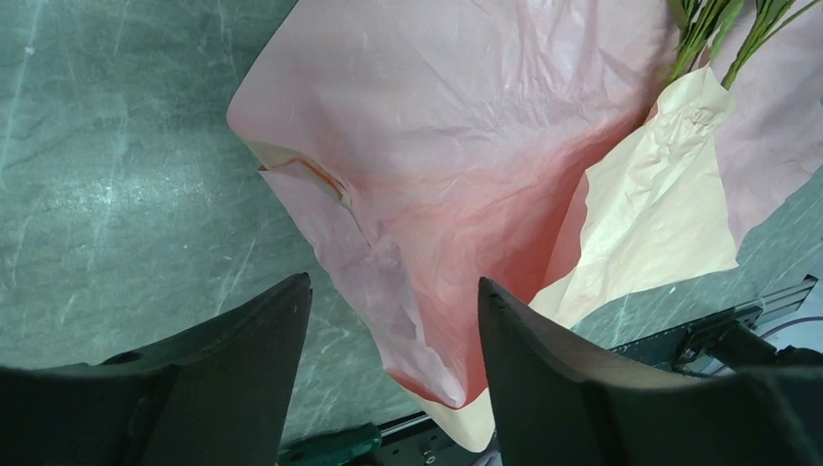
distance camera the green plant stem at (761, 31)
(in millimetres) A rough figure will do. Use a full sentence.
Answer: The distance from the camera to the green plant stem at (761, 31) comes out to 292mm.
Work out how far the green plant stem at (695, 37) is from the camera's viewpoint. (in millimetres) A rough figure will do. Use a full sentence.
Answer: The green plant stem at (695, 37) appears at a camera distance of 271mm.
